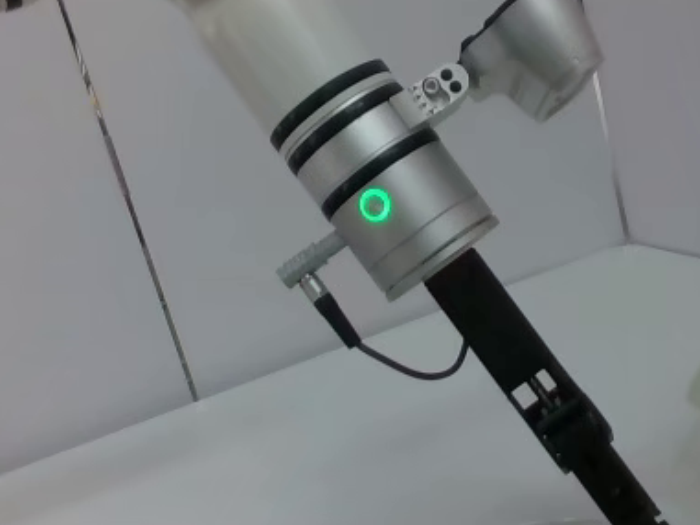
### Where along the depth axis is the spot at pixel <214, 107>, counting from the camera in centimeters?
87.0

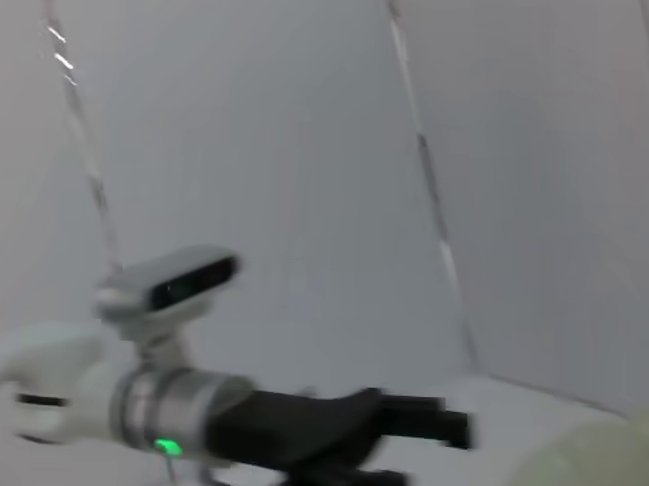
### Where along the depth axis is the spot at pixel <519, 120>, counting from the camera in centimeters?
84.1

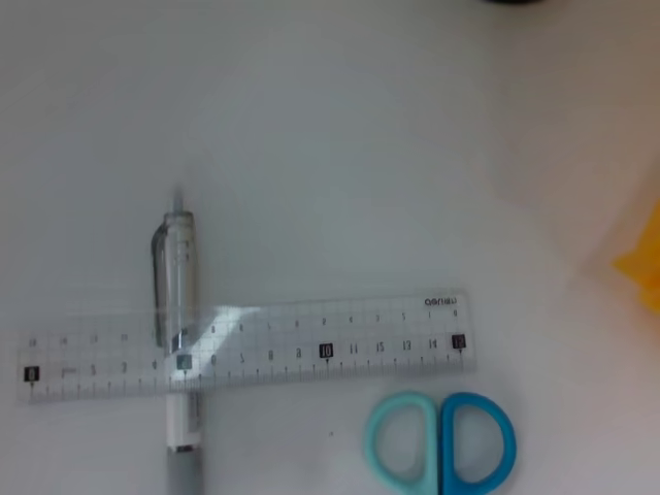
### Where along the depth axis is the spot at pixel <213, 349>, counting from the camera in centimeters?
22.6

